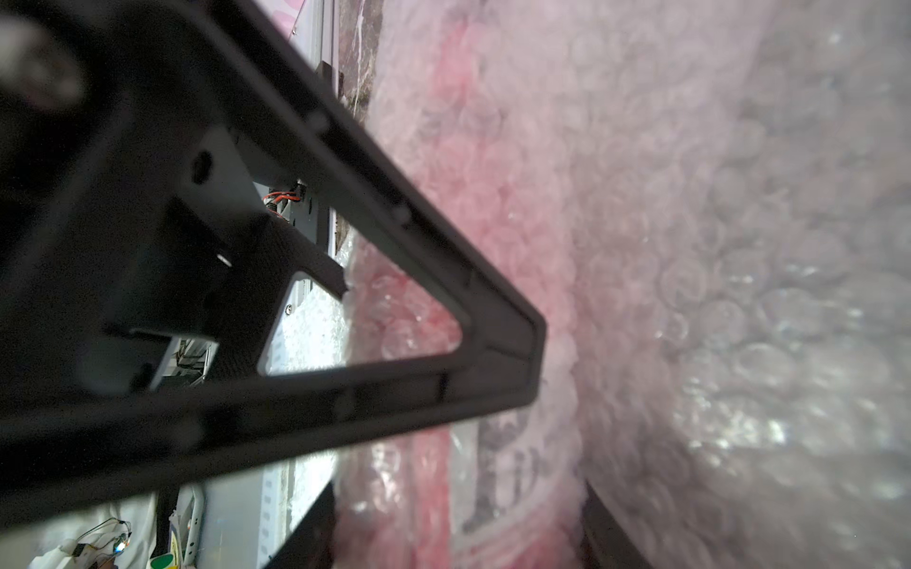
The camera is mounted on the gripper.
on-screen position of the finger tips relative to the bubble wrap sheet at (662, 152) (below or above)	below
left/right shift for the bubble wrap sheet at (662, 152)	right: 5.8cm
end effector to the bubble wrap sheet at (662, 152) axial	3.4cm
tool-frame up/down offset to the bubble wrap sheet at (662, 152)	up: 7.9cm
